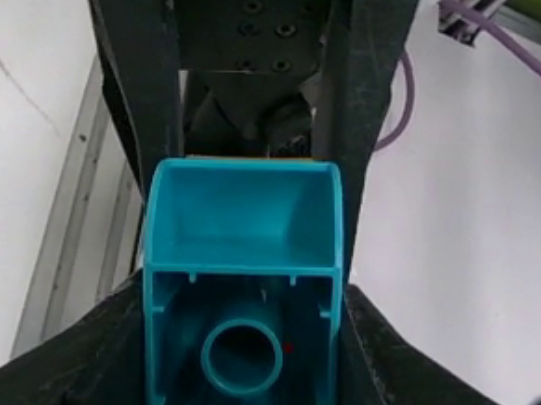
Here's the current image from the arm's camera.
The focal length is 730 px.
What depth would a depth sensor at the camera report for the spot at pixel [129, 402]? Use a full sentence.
The spot at pixel [129, 402] is at a depth of 109 mm.
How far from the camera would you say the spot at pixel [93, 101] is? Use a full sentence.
The depth of the spot at pixel [93, 101] is 561 mm.
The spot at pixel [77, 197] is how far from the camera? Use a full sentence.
The distance from the camera to the spot at pixel [77, 197] comes out to 519 mm.
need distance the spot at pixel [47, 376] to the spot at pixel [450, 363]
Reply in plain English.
Straight-line distance, the spot at pixel [47, 376] to the spot at pixel [450, 363]: 537 mm.
